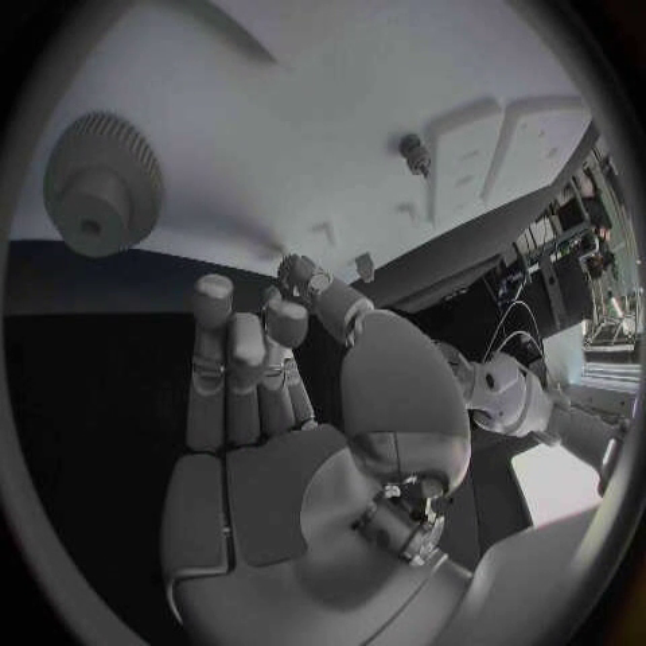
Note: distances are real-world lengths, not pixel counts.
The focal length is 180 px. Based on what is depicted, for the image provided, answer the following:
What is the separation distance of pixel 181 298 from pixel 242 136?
161 millimetres

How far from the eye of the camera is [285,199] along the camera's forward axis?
0.099m

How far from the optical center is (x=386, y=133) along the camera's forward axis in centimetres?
7.1

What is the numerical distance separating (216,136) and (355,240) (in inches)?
5.50

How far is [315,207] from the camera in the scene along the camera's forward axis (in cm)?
11.3

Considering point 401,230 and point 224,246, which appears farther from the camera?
point 401,230

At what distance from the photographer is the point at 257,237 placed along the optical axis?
12.1cm

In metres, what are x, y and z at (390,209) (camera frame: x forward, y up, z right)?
(0.134, 0.076, 0.061)

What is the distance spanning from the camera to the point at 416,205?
0.134 meters

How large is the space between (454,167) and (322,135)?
3.72 inches

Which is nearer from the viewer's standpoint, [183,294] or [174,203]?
[174,203]

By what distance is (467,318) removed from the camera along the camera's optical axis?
190.2 centimetres

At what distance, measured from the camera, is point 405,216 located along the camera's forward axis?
0.147m

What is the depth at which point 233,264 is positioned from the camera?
139mm

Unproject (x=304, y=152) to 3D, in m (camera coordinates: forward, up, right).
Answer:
(0.074, 0.066, -0.007)

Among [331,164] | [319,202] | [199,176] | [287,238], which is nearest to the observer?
[199,176]

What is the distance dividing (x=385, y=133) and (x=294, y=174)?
0.170ft

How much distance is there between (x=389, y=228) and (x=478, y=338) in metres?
2.612

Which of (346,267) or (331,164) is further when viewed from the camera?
(346,267)

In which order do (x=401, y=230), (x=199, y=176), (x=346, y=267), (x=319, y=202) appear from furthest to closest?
(x=346, y=267)
(x=401, y=230)
(x=319, y=202)
(x=199, y=176)

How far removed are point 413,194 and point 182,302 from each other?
0.791 feet

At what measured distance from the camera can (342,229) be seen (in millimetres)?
145

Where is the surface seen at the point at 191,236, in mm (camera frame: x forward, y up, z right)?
(93, 43, -80)
